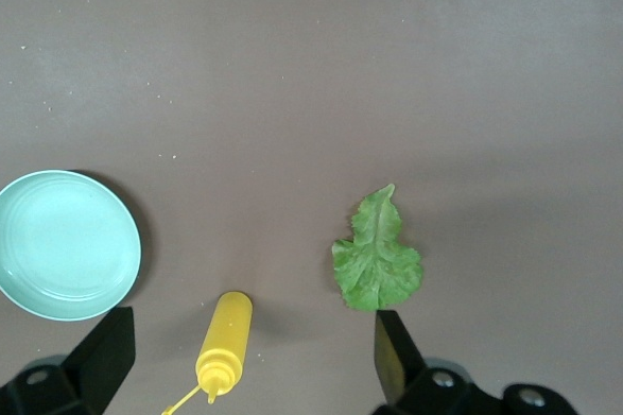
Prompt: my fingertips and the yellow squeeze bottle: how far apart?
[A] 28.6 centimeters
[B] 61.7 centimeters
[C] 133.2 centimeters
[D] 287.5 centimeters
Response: [A]

